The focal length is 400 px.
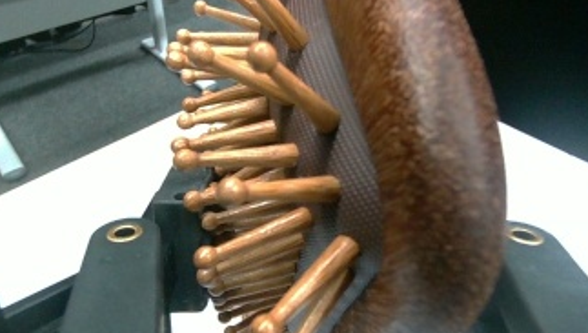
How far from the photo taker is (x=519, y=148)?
0.440m

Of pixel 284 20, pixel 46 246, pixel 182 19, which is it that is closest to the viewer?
pixel 284 20

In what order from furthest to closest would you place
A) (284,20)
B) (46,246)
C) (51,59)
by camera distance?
1. (51,59)
2. (46,246)
3. (284,20)

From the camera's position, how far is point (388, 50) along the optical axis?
0.174ft

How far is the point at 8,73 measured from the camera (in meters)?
1.588

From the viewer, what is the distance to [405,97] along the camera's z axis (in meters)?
0.052

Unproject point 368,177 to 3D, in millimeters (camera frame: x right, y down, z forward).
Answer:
(12, 2, 62)

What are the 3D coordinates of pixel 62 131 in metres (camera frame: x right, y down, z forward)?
(-0.825, -0.124, 1.361)

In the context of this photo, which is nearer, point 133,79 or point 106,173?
point 106,173

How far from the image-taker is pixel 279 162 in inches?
3.15

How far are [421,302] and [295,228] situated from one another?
0.030 meters

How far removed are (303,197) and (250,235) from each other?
1.5 cm

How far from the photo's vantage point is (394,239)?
54 mm

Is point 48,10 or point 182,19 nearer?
point 48,10

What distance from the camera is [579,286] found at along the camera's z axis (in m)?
0.066

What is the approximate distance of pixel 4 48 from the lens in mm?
1669

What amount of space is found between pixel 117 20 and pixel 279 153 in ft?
7.481

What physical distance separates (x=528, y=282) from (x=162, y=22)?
179.2 cm

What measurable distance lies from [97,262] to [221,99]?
47 millimetres

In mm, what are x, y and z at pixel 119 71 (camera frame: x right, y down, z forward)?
(-755, -408, 1675)

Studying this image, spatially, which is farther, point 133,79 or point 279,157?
point 133,79

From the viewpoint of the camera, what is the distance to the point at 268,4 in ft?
0.255
